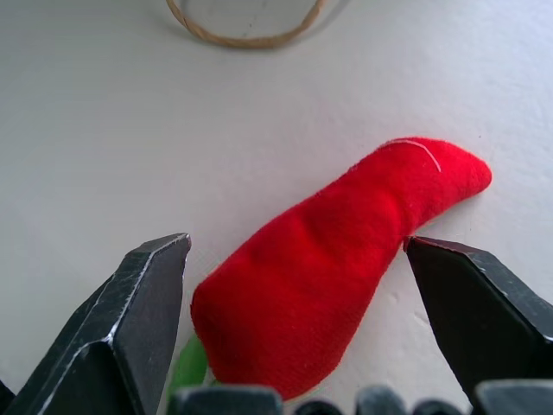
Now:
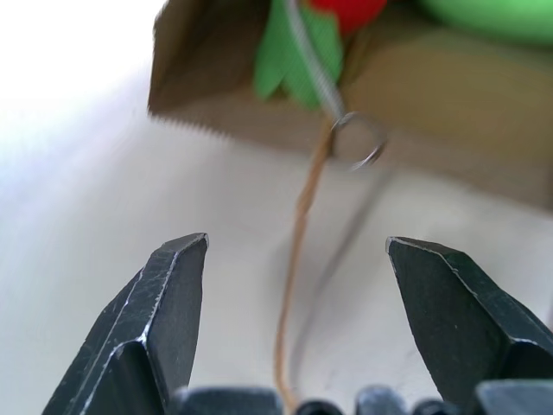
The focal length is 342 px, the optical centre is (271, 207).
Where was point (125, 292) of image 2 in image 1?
on the gripper
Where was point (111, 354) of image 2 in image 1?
on the gripper
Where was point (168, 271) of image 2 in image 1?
on the gripper
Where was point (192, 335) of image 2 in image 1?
on the gripper
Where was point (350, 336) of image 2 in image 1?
out of view
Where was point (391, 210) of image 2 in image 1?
out of view
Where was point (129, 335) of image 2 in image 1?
on the gripper
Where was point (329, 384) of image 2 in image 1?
out of view
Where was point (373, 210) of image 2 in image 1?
out of view
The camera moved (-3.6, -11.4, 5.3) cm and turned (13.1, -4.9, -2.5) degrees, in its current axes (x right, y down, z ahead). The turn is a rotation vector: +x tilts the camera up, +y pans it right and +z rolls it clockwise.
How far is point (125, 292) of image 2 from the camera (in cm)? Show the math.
In image 1: it moves with the camera, so can't triangulate
Estimated depth: about 6.6 cm
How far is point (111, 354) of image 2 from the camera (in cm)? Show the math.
In image 1: it moves with the camera, so can't triangulate
Estimated depth: about 5.6 cm
